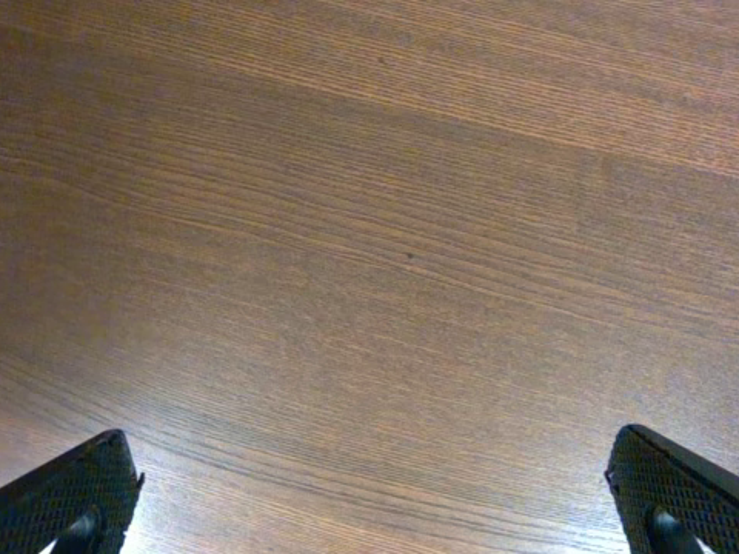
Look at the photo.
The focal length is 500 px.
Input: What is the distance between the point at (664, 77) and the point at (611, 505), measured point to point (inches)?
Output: 10.8
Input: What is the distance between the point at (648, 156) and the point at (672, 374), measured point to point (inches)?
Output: 5.5
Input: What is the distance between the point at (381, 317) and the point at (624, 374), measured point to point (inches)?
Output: 6.3
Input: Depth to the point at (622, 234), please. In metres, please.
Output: 0.311
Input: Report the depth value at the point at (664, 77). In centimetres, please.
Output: 30.5
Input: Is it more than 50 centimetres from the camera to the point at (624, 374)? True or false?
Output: false
